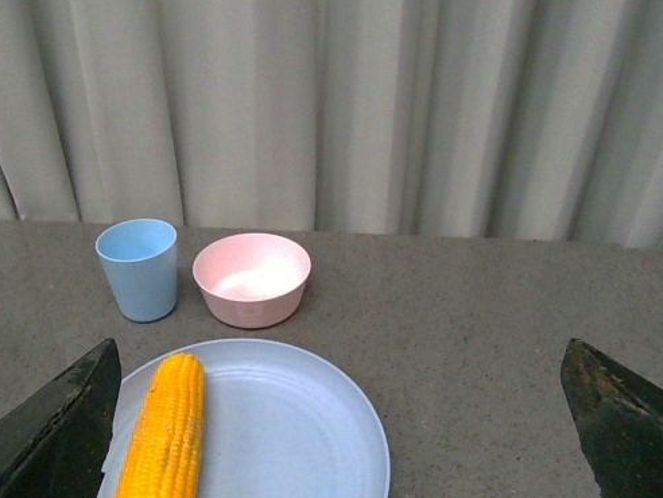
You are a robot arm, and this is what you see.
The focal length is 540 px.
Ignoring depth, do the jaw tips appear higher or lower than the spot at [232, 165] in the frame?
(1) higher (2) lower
(2)
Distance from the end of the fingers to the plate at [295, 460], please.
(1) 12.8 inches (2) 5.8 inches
(1)
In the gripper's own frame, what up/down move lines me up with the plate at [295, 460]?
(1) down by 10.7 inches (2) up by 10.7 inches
(1)
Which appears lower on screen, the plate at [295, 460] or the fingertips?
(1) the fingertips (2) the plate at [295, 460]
(2)
